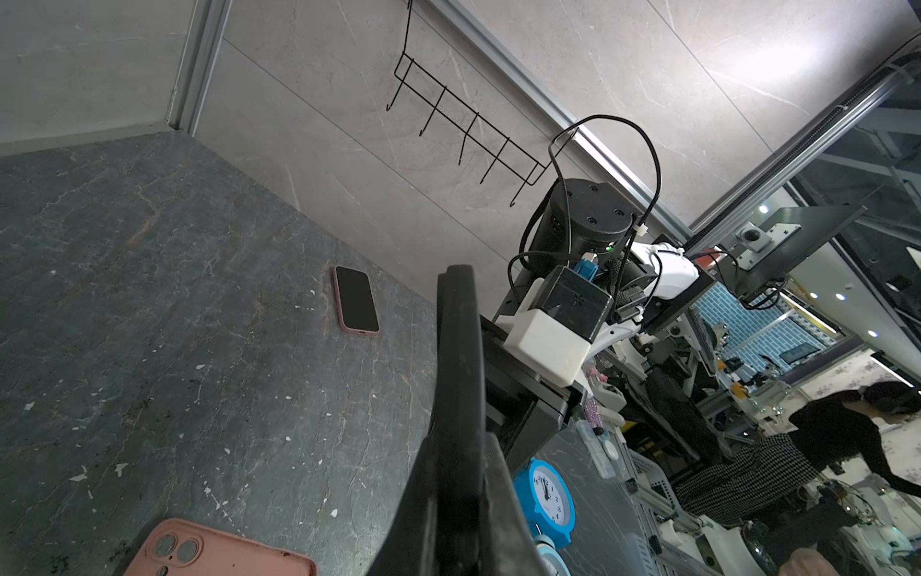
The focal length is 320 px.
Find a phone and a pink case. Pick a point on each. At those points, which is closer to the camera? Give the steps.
Phone: at (350, 281), depth ≈ 64.2 cm
Pink case: at (222, 553), depth ≈ 29.1 cm
Depths: 29.1 < 64.2
Closer: pink case
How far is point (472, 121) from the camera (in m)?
0.653
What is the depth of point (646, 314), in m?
0.485
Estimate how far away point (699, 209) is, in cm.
70.1
